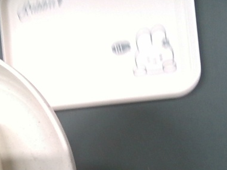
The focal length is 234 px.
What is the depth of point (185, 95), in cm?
31.9
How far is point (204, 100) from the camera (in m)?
0.313
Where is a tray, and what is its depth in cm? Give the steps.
Location: (97, 32)
Edges: (2, 43), (196, 23)
Size in the image = √((196 - 2)² + (43 - 23)²) = 195 px
Actual size ≈ 31.0 cm
Depth = focal length · actual size / size in the image = 234 · 31.0 / 195 = 37.2 cm
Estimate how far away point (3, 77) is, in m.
0.197
